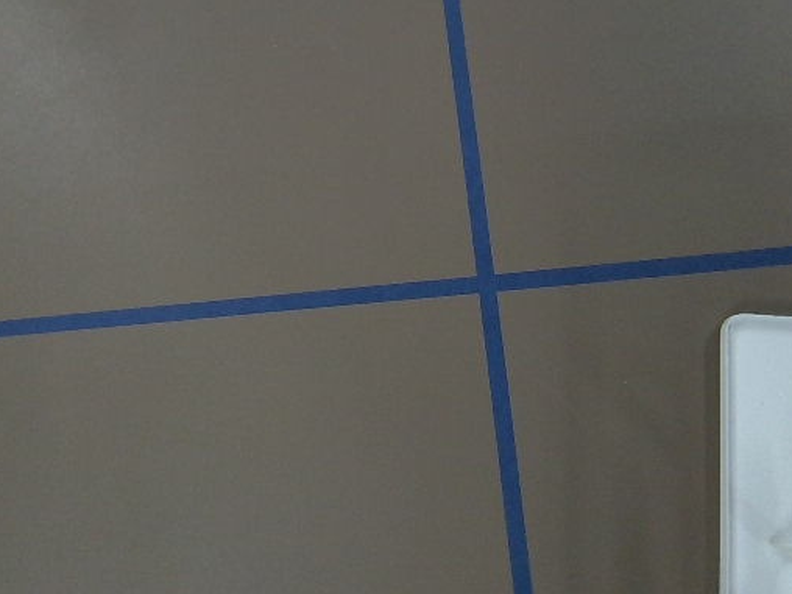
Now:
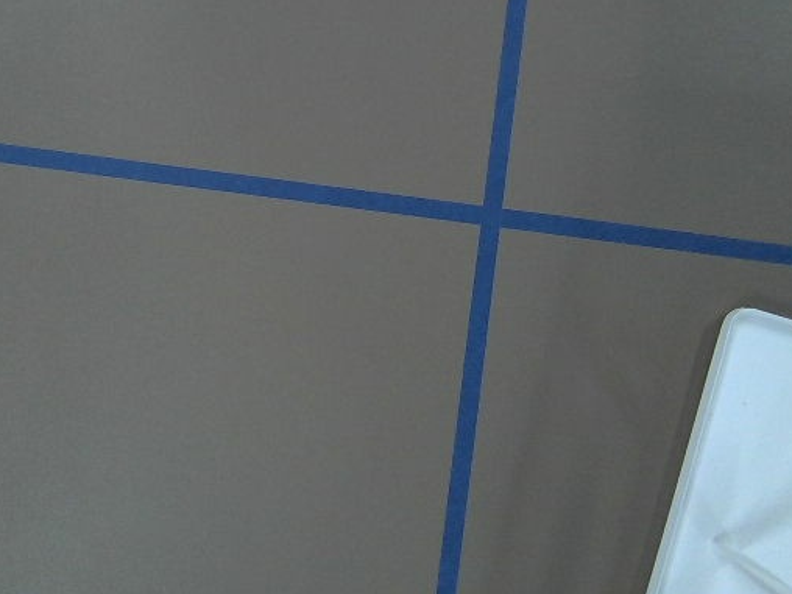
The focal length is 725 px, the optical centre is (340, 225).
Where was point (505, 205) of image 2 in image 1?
[496, 270]
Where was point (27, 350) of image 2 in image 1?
[107, 492]
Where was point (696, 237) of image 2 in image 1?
[674, 262]
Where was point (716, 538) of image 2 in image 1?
[772, 539]
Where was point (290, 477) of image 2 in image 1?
[361, 562]
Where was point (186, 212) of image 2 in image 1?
[221, 340]
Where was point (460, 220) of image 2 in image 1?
[460, 293]
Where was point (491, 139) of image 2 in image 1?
[470, 217]
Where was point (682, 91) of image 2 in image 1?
[626, 137]
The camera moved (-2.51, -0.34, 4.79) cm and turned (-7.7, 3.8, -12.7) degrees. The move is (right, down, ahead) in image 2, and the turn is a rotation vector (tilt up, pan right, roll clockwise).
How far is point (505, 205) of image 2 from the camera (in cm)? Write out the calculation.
Same point in image 1: (496, 270)
Lens distortion: small
Corrected for the turn = (496, 270) rotated by (7.7, -3.8, 12.7) degrees = (444, 201)
Disparity in x = 444 - 505 = -61 px
Pixels from centre = 444 - 340 = 104 px
Depth = (focal length * move right - pixels from centre * move ahead) / disparity = (725 * (-2.51) - 104 * 4.79) / (-61) = (-1819.75 - 498.16) / (-61) = -2317.91 / (-61) = 38.0 cm
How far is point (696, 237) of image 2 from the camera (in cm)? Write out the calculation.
Same point in image 1: (674, 262)
Lens distortion: small
Corrected for the turn = (674, 262) rotated by (7.7, -3.8, 12.7) degrees = (611, 231)
Disparity in x = 611 - 696 = -85 px
Pixels from centre = 611 - 340 = 271 px
Depth = (focal length * move right - pixels from centre * move ahead) / disparity = (725 * (-2.51) - 271 * 4.79) / (-85) = (-1819.75 - 1298.09) / (-85) = -3117.84 / (-85) = 36.7 cm
